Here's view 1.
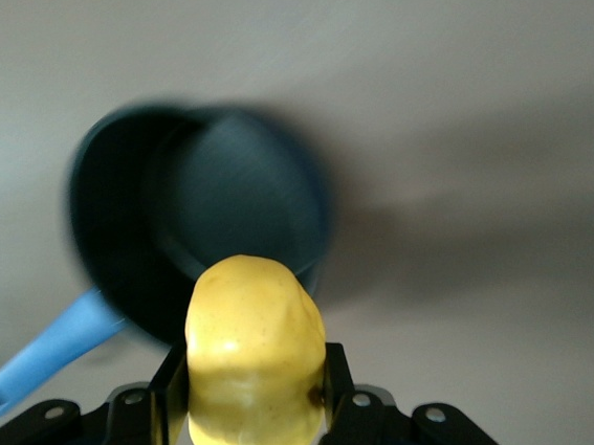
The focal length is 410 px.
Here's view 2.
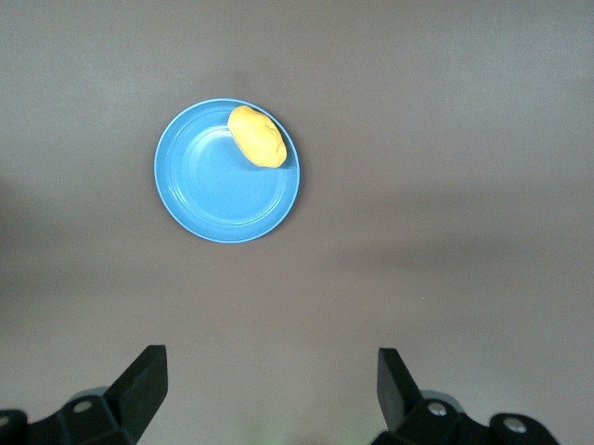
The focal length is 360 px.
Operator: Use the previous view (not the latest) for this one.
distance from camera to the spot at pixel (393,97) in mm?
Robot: about 258mm
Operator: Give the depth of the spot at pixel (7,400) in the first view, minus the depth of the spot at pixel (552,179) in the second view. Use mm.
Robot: -169mm
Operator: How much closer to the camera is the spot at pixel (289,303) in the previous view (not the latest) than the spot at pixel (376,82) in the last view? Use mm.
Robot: 352mm
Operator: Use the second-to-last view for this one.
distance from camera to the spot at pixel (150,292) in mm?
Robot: about 287mm
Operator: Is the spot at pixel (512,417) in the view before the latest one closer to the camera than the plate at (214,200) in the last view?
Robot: yep
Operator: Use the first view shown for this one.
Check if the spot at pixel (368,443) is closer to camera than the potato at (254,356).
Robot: yep
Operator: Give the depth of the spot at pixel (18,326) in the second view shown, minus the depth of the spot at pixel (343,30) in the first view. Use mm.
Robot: 312mm
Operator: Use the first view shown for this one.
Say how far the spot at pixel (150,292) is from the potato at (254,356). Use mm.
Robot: about 188mm
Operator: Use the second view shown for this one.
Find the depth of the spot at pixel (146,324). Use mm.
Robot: about 571mm
